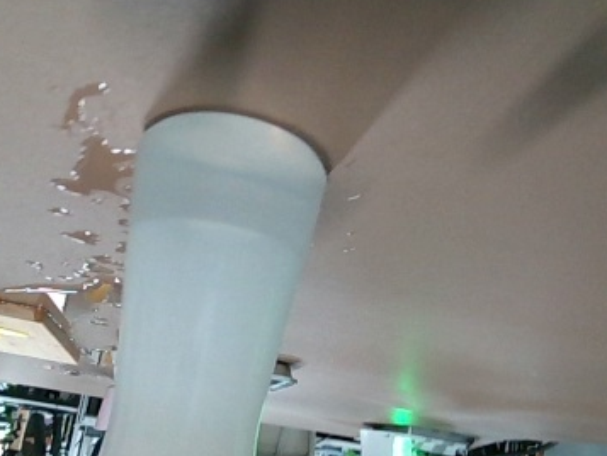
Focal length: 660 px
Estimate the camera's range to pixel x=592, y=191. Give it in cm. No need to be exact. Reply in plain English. The range from the camera to pixel x=592, y=191 is 24cm.
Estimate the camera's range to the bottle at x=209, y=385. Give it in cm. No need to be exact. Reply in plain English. The range from the camera to the bottle at x=209, y=385 is 20cm.
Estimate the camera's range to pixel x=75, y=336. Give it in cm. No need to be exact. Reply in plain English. The range from the camera to pixel x=75, y=336 is 75cm.
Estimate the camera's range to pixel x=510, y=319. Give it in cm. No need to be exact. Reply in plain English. The range from the camera to pixel x=510, y=319 is 42cm.
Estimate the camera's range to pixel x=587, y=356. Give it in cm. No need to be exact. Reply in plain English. The range from the camera to pixel x=587, y=356 is 49cm.
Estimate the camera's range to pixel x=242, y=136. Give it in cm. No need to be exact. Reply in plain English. The range from the camera to pixel x=242, y=136 is 22cm.
